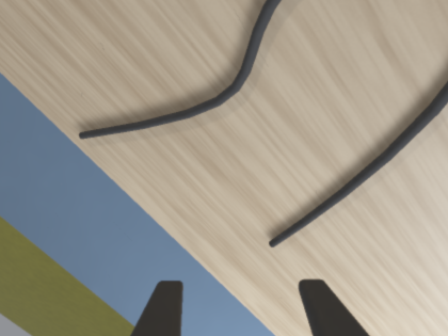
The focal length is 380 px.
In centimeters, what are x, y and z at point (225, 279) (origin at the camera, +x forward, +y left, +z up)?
(25.9, -0.1, -7.6)

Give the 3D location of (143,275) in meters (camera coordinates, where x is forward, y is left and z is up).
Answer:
(0.307, 0.066, -0.088)

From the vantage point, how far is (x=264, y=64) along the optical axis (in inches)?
5.43

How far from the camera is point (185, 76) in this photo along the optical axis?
15.4 cm

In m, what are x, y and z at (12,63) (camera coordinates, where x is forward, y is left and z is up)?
(0.187, 0.108, 0.053)

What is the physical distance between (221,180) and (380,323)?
0.131 m

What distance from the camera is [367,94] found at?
0.433 feet

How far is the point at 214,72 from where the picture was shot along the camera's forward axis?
0.148 m

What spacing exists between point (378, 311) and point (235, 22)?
18.0 cm

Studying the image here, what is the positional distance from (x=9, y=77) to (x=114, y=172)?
0.247 ft

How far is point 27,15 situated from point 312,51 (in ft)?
0.408

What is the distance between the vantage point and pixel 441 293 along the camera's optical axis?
18.9cm

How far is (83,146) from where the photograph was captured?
0.213 metres

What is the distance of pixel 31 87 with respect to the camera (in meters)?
0.194

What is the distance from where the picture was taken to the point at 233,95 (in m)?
0.152

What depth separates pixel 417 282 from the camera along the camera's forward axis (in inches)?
7.48
